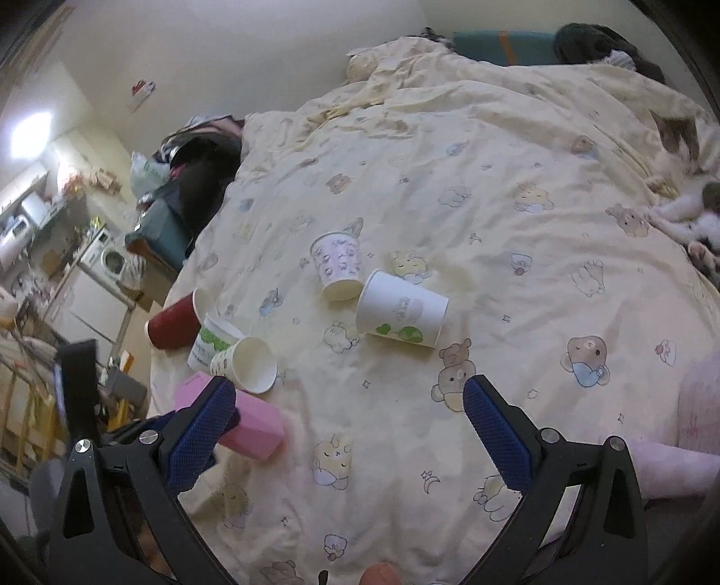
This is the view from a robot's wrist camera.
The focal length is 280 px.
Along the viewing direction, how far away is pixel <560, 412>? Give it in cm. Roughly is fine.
16
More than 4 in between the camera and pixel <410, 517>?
yes
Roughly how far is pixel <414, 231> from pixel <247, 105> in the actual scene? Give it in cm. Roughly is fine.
152
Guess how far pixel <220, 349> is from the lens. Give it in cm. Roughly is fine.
36
